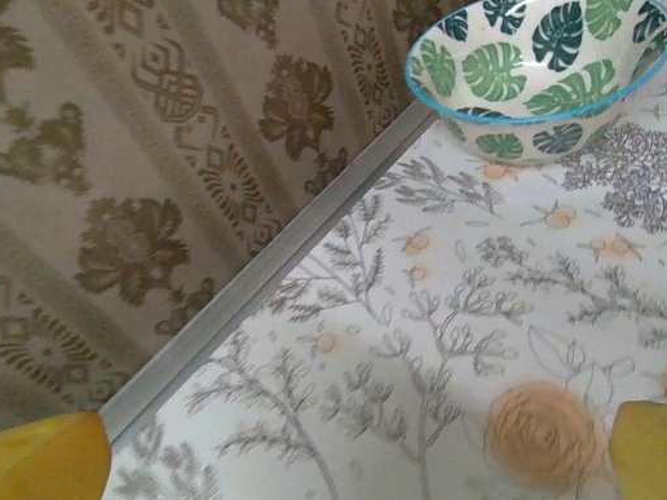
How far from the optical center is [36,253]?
25.2cm

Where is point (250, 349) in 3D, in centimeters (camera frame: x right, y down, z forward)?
(-3.9, 4.7, 24.0)

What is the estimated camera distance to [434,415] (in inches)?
7.56

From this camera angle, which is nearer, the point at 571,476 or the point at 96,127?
the point at 571,476

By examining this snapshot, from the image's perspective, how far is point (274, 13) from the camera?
0.300 metres

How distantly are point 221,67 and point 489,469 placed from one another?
244mm

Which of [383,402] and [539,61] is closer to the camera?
[383,402]

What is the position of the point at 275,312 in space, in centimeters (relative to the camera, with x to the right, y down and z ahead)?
(-2.8, 3.1, 25.0)

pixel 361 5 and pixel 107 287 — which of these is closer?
pixel 107 287

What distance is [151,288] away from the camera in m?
0.307

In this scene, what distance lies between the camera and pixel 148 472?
0.702ft

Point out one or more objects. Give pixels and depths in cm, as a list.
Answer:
- leaf-patterned bowl [538,61]: 28.5 cm

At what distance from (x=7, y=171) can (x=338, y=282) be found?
6.31 inches

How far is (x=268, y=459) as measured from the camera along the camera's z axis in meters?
0.201

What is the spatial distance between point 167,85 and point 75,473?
22.6cm

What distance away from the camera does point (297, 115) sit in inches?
13.42

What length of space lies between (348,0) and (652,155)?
0.213 metres

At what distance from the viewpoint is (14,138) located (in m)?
0.228
